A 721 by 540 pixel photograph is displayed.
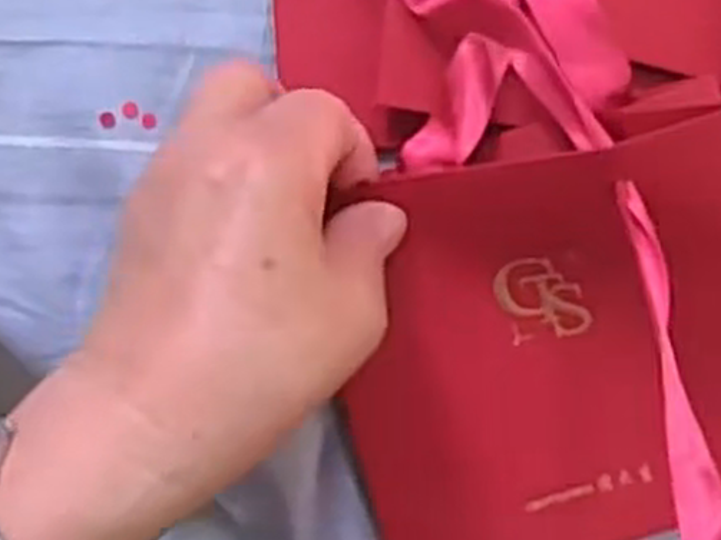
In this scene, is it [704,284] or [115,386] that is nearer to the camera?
[115,386]

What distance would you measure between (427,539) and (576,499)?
0.165 feet

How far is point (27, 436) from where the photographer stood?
28.8 centimetres

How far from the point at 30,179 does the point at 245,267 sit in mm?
119

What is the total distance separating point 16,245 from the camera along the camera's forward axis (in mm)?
374

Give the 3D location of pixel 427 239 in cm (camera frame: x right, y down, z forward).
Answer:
(2.1, -1.0, 36.0)

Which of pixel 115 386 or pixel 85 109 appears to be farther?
pixel 85 109

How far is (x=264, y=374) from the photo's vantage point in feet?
0.94

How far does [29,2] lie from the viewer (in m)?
0.37

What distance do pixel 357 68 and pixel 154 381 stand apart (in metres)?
0.14

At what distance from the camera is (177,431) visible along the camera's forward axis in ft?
0.92

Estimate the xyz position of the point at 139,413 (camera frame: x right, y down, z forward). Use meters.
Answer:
(-0.054, 0.035, 0.280)

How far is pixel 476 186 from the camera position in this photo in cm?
35.1

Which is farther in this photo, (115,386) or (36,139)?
(36,139)

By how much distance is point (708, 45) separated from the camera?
361 mm

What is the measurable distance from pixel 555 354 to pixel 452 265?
4.4cm

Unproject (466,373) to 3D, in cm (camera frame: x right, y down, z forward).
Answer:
(3.4, 3.3, 37.4)

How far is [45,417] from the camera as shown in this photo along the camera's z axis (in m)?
0.29

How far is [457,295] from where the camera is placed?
36.7 centimetres

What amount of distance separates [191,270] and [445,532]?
0.468ft

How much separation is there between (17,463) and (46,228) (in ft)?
0.37
